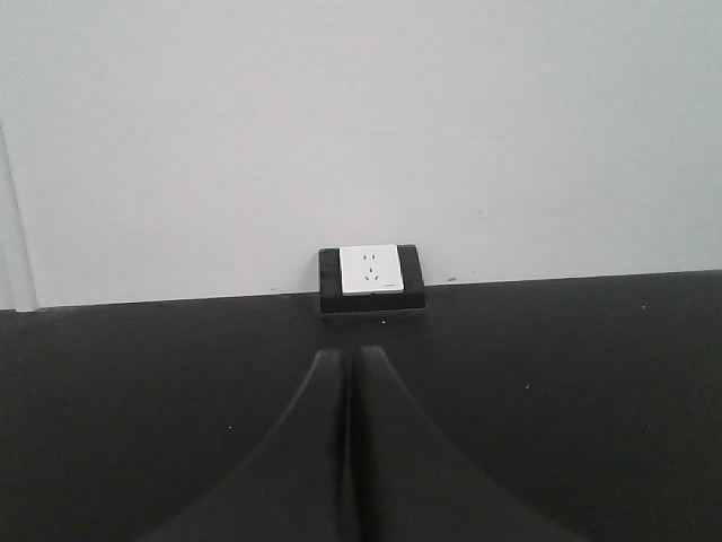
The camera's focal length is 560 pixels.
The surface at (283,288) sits 848 mm from the camera.
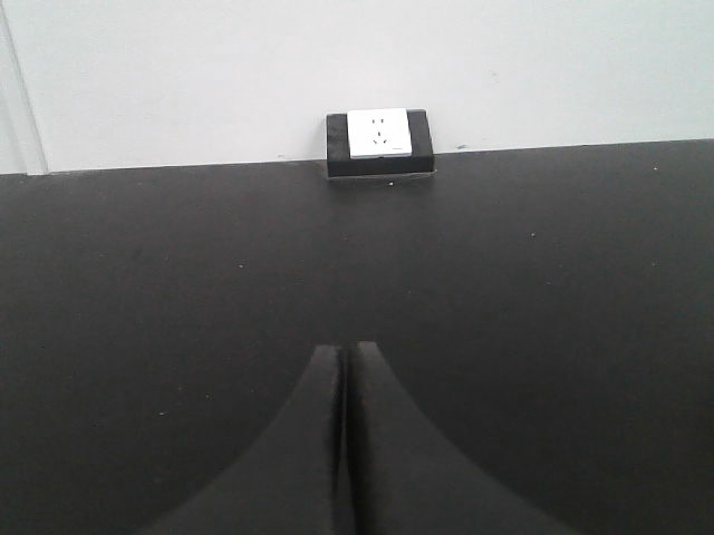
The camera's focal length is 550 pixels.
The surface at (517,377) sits 359 mm from the camera.
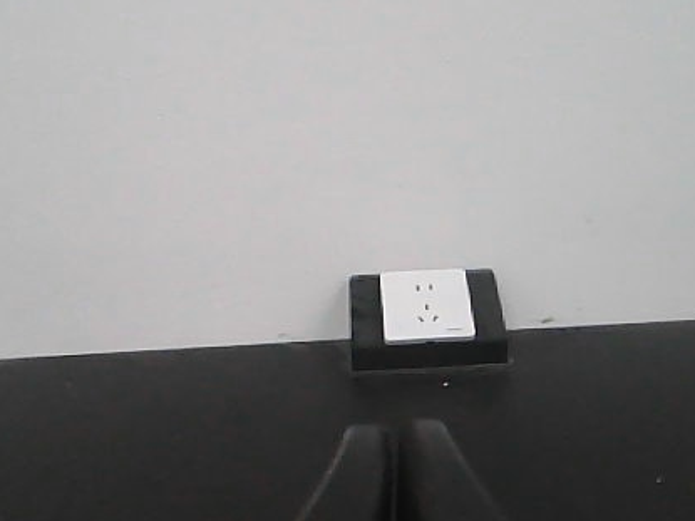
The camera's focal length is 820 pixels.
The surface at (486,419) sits 645 mm from the camera.
